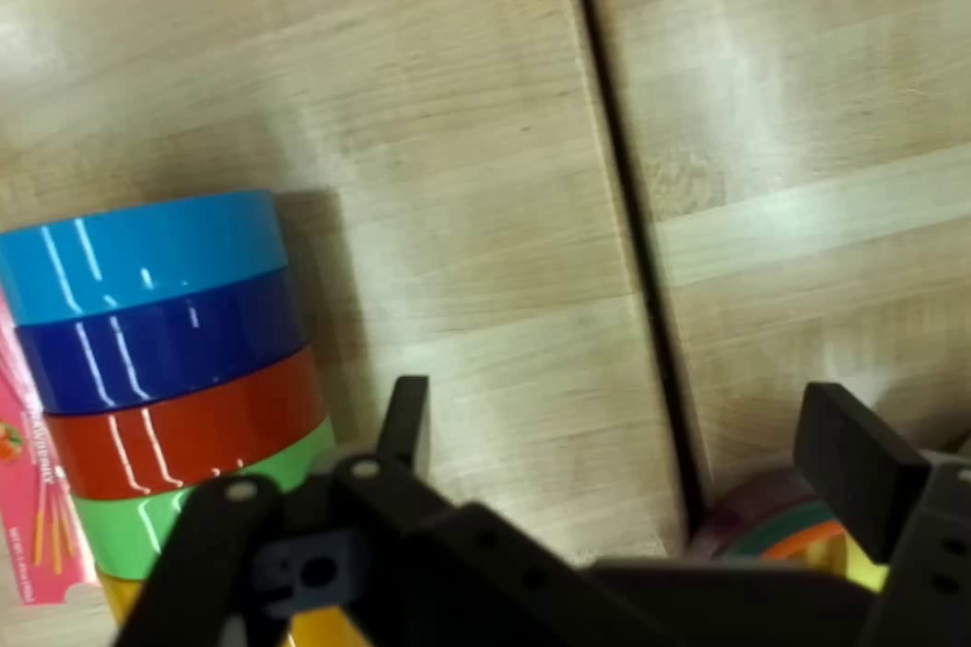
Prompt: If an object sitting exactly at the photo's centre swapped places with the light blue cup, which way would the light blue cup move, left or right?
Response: right

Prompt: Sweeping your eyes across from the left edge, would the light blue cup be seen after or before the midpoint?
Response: before

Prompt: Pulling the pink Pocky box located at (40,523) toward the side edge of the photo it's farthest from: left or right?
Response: right

